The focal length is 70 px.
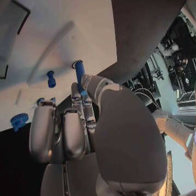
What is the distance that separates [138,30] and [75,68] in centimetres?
14.9

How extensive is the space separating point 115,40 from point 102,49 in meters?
0.031

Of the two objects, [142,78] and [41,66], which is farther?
[142,78]

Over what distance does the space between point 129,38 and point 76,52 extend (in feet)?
0.398

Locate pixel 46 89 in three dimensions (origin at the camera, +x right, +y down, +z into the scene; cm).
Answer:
(-11.5, -1.8, 14.1)

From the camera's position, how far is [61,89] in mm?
186

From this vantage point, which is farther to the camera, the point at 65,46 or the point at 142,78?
the point at 142,78

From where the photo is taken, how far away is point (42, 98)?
0.507ft

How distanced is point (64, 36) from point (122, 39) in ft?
0.383

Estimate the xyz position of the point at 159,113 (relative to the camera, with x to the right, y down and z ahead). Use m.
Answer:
(0.391, 0.073, 0.364)

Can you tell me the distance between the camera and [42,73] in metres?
0.101

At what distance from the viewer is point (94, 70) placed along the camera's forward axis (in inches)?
7.87

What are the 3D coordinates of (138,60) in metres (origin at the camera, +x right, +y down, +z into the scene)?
(0.175, -0.138, 0.281)

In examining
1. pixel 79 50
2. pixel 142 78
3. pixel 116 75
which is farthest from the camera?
pixel 142 78

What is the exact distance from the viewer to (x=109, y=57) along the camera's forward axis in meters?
0.182

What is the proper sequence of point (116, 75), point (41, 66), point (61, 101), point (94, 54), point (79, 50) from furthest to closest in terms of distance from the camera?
point (116, 75)
point (61, 101)
point (94, 54)
point (79, 50)
point (41, 66)

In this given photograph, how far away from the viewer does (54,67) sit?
107mm

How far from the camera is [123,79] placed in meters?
0.474

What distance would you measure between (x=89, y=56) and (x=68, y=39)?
0.193 feet

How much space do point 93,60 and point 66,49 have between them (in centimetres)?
7.4

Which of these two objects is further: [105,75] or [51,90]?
[105,75]

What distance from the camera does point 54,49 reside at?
0.083 m

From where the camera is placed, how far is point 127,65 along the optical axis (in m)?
0.289
